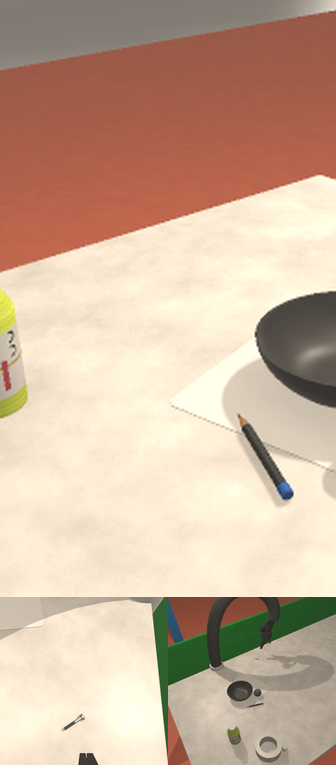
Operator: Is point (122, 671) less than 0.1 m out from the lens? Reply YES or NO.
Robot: NO
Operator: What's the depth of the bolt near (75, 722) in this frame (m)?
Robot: The bolt near (75, 722) sits 0.204 m from the camera.
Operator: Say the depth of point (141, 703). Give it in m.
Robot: From the viewpoint of this photo, point (141, 703) is 0.232 m away.
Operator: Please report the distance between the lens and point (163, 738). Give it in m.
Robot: Relative to the camera, point (163, 738) sits at a depth of 0.219 m.
